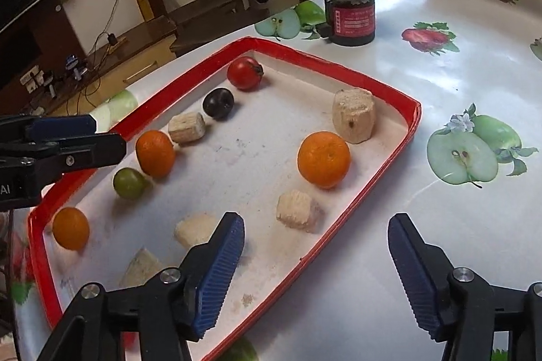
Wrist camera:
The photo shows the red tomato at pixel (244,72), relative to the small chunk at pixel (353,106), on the left.
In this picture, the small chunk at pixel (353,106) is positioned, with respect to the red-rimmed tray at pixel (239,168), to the right.
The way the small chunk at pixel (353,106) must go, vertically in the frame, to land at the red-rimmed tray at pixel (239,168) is down.
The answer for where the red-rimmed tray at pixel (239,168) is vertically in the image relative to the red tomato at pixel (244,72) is down.
